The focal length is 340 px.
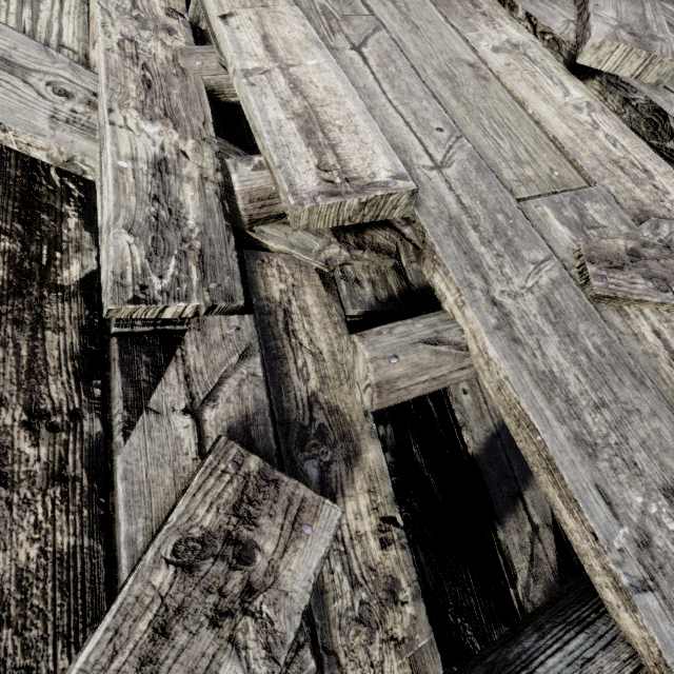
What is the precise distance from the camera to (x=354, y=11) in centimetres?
251

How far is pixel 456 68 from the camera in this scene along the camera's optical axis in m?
2.32

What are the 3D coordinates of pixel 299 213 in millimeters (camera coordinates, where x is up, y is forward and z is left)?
(496, 1352, 150)

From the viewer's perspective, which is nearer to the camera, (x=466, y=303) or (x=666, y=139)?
(x=466, y=303)

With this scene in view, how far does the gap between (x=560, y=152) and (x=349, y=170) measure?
148 centimetres

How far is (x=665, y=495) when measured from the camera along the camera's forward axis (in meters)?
1.14

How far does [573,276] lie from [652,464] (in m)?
0.80

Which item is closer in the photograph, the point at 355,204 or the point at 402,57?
the point at 355,204

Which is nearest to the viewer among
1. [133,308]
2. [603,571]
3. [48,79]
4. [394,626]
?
[603,571]

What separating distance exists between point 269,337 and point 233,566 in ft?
3.18

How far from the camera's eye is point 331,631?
1.36m

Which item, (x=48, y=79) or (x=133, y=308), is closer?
(x=133, y=308)

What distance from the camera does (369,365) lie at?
134 centimetres

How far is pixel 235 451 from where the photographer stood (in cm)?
121

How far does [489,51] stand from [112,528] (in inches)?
141

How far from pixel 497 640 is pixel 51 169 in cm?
269

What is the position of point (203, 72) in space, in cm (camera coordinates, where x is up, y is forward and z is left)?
(167, 212, 84)

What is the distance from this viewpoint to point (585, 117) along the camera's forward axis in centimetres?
217

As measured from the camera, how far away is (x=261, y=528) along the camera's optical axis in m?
1.17

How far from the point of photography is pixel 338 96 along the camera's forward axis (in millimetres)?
1736

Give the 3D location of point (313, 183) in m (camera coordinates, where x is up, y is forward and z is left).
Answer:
(0.63, 1.40, 0.10)

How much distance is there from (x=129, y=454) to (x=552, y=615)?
156 centimetres

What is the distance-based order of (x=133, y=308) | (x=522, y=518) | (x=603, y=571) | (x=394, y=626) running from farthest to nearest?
(x=522, y=518) > (x=394, y=626) > (x=133, y=308) > (x=603, y=571)
